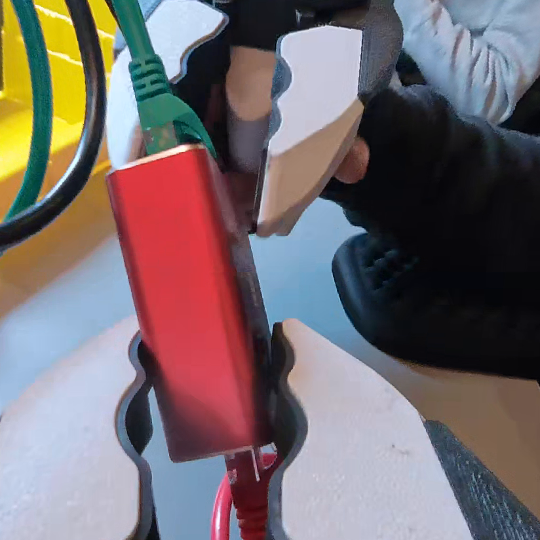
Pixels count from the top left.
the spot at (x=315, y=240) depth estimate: 42.7 cm
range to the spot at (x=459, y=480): 8.1 cm
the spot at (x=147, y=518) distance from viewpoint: 6.8 cm
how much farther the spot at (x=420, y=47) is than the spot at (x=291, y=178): 80.6 cm
